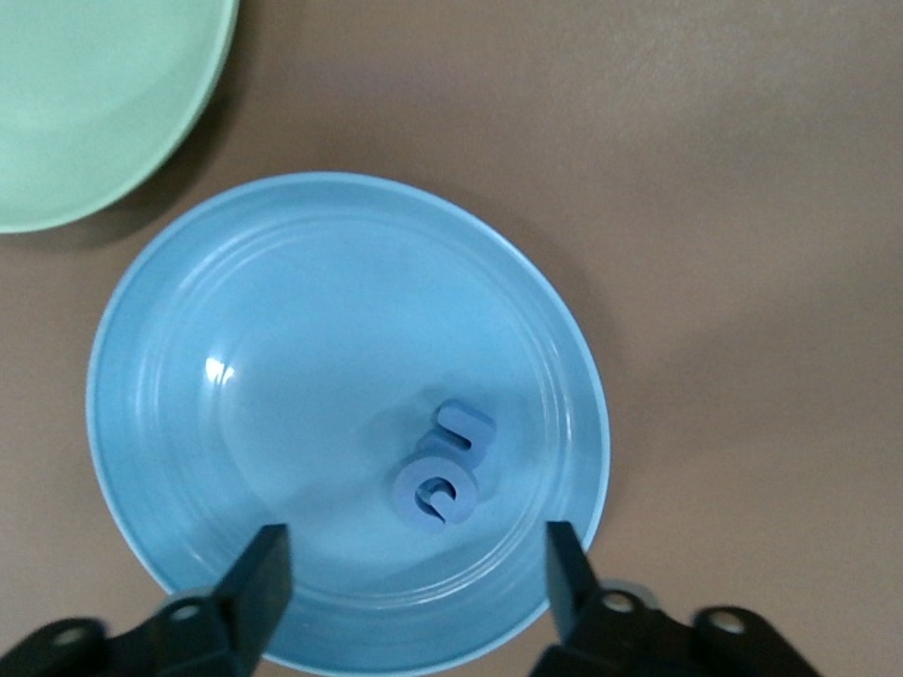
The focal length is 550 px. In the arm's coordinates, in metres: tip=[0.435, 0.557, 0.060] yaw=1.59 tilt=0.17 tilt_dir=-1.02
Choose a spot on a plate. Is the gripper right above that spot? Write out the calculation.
Plate: at (213, 422)
Going straight down, the gripper lands at: (444, 470)
Gap right in the picture ≈ -0.099 m
Gap up in the picture ≈ 0.012 m
Picture right, in the arm's axes = (cos(yaw), sin(yaw)) = (cos(1.59), sin(1.59)) = (-0.019, 1.000)
Picture up, in the arm's axes = (-sin(yaw), cos(yaw)) = (-1.000, -0.019)
Move = gap right * picture right + gap up * picture up = -0.099 * (-0.019, 1.000) + 0.012 * (-1.000, -0.019) = (-0.010, -0.099) m
New position = tip + move = (0.435, 0.557) + (-0.010, -0.099) = (0.425, 0.458) m
Length of the move = sqrt((-0.010)^2 + (-0.099)^2) = 0.100 m
Lined up (within 0.02 m)? 0.100 >= 0.02, so no
